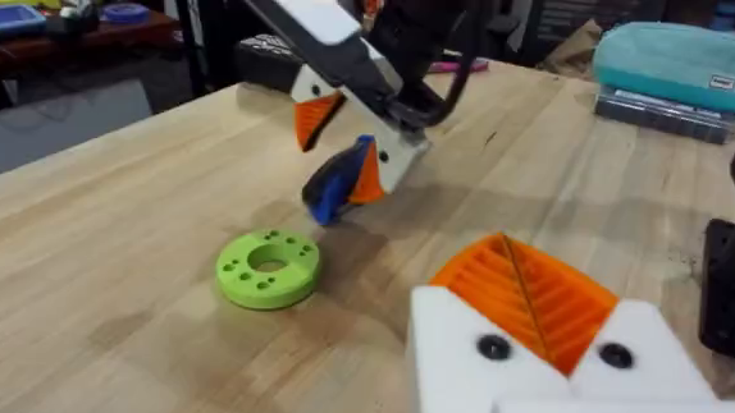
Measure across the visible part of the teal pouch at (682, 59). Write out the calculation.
Actual size ≈ 11.3 cm
Opposite edges: (674, 100), (690, 25)
Apparent size = √((690 - 674)² + (100 - 25)²) = 77 px
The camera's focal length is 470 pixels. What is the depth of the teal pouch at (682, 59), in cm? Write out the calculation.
Distance = focal length × actual size / apparent size = 470 × 11.3 / 77 = 69.0 cm
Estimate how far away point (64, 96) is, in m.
1.321
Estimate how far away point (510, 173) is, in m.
0.584
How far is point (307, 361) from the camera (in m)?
0.346
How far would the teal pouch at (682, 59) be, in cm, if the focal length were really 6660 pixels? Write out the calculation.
Distance = focal length × actual size / apparent size = 6660 × 11.3 / 77 = 977.4 cm
